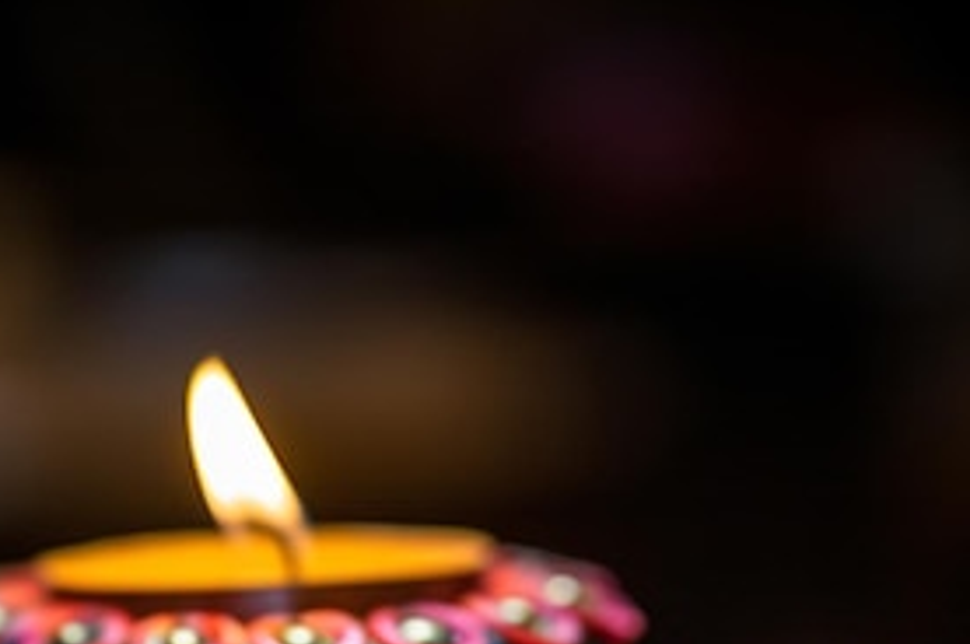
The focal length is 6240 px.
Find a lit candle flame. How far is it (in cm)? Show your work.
Location: (239, 460)
Edge pixels: (194, 372), (288, 558)
Span in the image = √((288 − 194)² + (558 − 372)²) = 208 px
Physical span ≈ 1.9 cm
Depth = focal length × physical span ÷ span in the image = 6240 × 1.9 ÷ 208 = 57.0 cm
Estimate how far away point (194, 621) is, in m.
0.567
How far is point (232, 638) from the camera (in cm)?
56.4
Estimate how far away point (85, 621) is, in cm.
57.2
